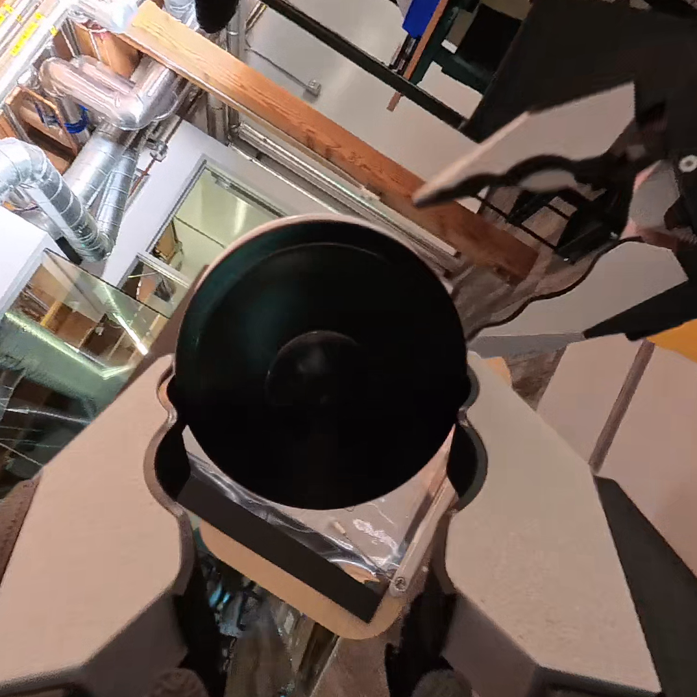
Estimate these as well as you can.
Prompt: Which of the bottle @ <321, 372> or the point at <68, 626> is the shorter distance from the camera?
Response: point at <68, 626>

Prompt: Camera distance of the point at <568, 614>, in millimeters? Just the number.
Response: 66

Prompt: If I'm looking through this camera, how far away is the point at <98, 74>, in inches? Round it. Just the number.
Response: 130

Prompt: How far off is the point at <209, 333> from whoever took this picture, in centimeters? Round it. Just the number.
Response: 11

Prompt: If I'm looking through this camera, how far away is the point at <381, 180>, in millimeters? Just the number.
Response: 3193

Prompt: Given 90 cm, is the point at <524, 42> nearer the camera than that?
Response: no

